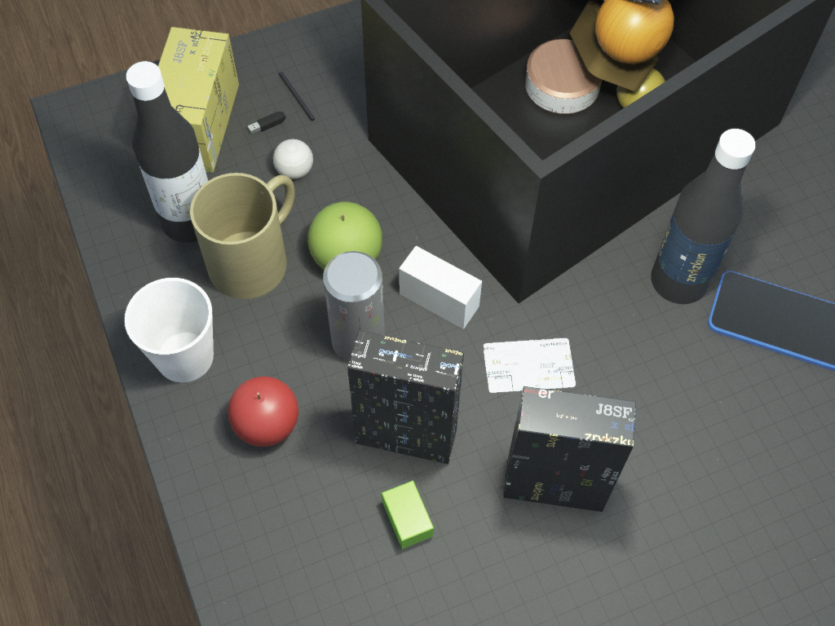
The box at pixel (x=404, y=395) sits 0.943 m from the camera.
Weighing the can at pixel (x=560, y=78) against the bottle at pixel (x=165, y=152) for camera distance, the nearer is the bottle.
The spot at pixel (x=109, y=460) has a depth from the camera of 1.771 m.
